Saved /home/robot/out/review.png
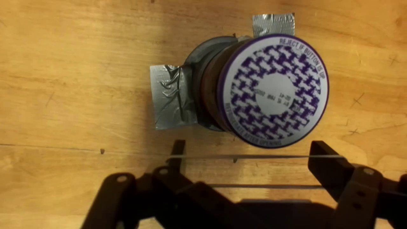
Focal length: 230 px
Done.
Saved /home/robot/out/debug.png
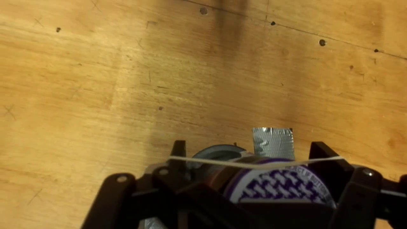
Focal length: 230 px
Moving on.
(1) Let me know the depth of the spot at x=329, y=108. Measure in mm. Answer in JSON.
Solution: {"value_mm": 289}
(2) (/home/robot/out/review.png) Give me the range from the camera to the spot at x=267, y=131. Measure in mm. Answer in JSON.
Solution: {"value_mm": 138}
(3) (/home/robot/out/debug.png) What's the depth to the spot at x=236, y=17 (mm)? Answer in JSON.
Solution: {"value_mm": 294}
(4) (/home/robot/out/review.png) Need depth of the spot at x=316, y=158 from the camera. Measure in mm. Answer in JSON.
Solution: {"value_mm": 151}
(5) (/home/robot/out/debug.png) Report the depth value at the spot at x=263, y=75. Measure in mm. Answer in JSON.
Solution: {"value_mm": 284}
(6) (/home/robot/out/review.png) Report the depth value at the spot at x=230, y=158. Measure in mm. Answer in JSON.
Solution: {"value_mm": 276}
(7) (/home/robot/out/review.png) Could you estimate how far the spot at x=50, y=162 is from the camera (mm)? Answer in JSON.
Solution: {"value_mm": 255}
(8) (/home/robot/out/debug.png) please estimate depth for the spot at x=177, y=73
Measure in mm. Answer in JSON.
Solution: {"value_mm": 270}
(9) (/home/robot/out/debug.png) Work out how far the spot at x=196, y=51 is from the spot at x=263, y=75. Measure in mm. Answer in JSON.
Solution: {"value_mm": 86}
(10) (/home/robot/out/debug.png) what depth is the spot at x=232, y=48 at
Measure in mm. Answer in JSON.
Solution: {"value_mm": 286}
